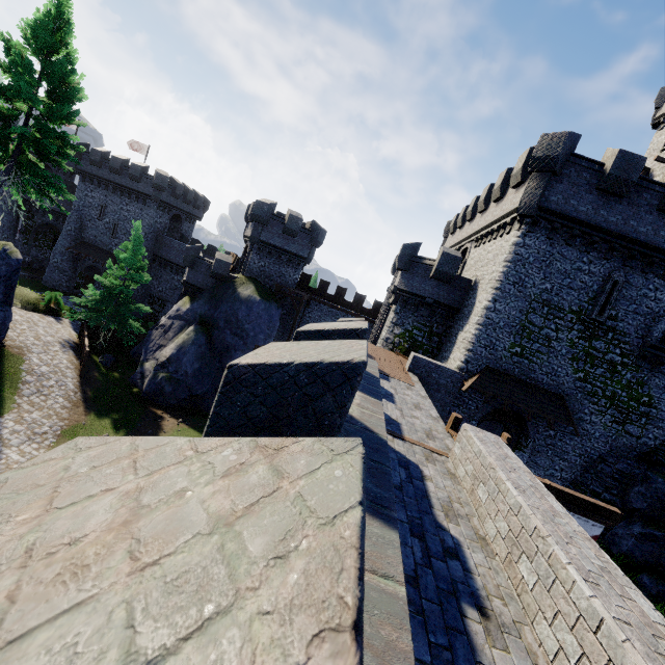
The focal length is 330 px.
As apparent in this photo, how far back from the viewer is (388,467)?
133 inches

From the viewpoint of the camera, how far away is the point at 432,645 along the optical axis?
358 centimetres

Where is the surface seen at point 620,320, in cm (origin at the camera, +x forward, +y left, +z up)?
(1727, -1497, 62)

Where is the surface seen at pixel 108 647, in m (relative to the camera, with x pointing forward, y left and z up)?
(0.57, 0.38, -0.54)

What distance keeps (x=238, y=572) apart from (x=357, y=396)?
4582 millimetres

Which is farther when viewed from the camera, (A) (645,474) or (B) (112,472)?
(A) (645,474)

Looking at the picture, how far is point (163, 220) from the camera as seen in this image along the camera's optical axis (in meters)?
41.5

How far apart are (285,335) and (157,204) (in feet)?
74.2

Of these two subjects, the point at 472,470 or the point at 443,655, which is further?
the point at 472,470

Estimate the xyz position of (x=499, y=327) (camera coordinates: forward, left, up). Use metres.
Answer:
(17.95, -9.00, 0.25)

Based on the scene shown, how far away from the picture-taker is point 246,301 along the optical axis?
28.4 m

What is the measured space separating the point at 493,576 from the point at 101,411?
23683 mm

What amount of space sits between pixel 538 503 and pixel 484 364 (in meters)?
13.7

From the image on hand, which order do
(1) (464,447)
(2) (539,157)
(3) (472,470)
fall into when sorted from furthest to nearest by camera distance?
(2) (539,157) > (1) (464,447) > (3) (472,470)

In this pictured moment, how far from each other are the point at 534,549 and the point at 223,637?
572 centimetres

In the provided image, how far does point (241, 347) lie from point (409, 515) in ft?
77.5

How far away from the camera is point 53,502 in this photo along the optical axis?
1.00 m

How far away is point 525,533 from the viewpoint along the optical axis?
499 cm

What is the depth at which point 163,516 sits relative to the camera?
910 millimetres

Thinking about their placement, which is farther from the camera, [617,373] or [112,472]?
[617,373]

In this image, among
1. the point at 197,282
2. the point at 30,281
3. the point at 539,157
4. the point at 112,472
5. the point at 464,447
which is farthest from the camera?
the point at 30,281

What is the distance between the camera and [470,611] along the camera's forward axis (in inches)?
165

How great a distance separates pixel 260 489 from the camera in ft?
3.34
